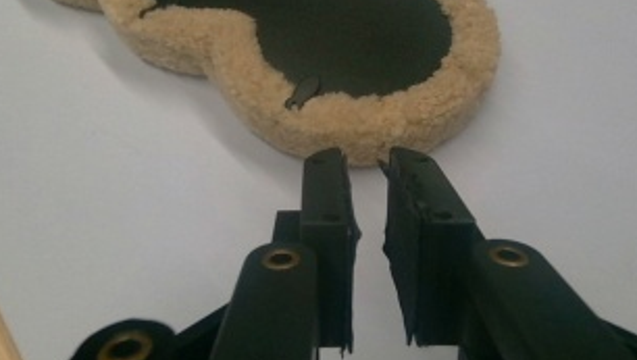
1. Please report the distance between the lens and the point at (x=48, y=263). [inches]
Roughly 6.9in.
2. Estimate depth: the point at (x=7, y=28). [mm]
Somewhere near 250mm.
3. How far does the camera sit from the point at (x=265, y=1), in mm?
It's about 221mm away.
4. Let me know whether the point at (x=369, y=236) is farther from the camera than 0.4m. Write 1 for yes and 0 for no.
0
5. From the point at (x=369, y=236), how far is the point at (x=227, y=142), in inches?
I get 3.0in.
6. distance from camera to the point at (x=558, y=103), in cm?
21.4cm, roughly.
